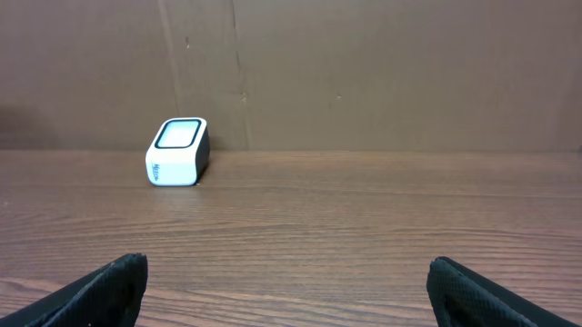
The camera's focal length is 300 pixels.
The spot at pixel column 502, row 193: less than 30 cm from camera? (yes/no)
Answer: No
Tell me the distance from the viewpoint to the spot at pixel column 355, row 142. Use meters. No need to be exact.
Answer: 0.61 m
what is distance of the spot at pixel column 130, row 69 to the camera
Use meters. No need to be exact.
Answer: 0.61 m
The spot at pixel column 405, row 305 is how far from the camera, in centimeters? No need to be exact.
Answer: 29 cm
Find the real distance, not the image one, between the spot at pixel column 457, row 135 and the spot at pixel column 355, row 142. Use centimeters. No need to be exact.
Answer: 20 cm
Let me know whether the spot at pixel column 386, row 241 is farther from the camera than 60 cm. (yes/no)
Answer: No
